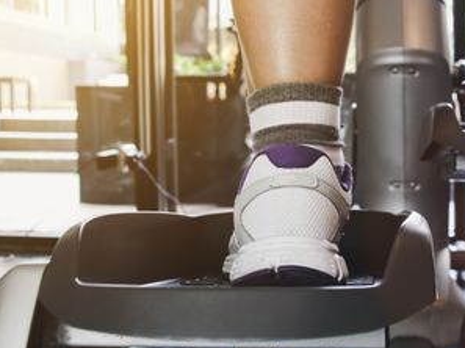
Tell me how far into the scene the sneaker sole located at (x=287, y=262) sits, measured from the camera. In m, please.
0.780 m or so.
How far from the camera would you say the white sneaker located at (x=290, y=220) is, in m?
The camera is 0.799 m from the white sneaker located at (x=290, y=220).
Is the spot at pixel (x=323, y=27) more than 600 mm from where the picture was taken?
Yes.
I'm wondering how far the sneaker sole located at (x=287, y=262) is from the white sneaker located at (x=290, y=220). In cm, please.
I'd say 3.4 cm.
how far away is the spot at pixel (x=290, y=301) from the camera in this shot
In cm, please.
It's about 74.1 cm away.
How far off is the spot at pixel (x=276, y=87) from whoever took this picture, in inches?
The depth is 33.5 in.
